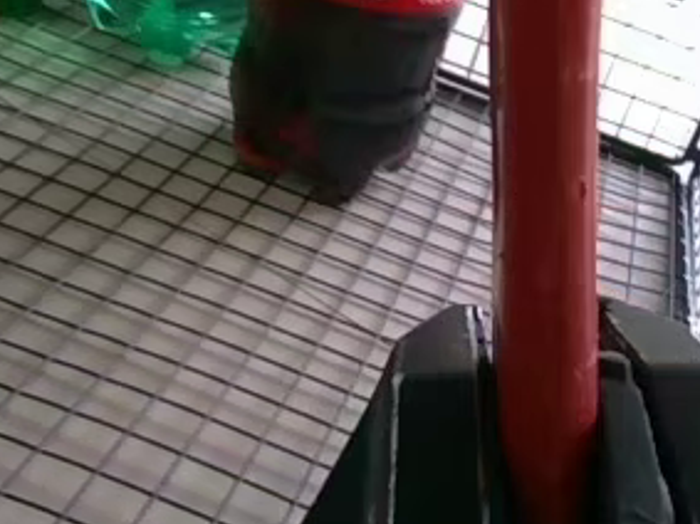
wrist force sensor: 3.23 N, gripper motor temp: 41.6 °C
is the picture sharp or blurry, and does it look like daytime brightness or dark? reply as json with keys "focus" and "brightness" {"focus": "blurry", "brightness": "bright"}
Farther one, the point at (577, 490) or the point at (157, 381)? point at (157, 381)
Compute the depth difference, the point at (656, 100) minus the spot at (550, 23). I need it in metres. 0.340
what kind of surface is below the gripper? a black wire mesh
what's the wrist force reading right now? 3.23 N
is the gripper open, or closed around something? closed around something
